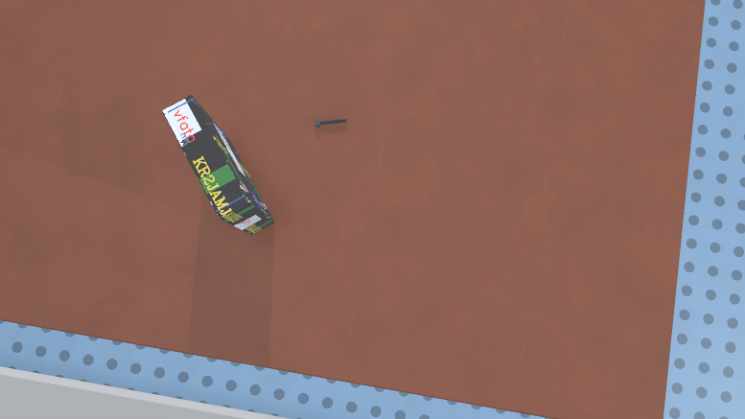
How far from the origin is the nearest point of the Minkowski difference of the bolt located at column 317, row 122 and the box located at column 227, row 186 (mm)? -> 102mm
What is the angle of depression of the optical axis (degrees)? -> 83 deg
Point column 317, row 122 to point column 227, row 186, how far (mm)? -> 232mm
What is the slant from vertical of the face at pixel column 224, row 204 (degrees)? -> 90 deg
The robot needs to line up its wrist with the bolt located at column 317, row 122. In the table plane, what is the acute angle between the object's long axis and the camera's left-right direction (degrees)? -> 6 deg
